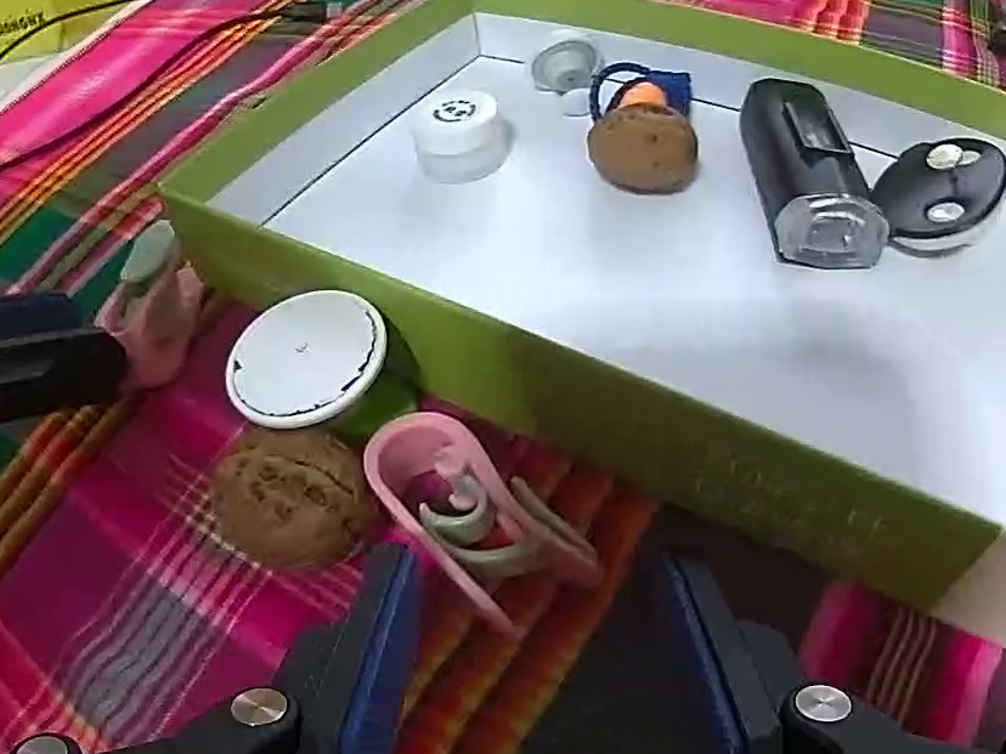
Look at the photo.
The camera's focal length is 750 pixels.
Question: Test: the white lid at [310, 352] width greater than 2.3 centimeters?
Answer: yes

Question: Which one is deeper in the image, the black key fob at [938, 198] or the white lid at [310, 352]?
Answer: the black key fob

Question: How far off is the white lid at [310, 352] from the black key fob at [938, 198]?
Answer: 15.7 centimeters

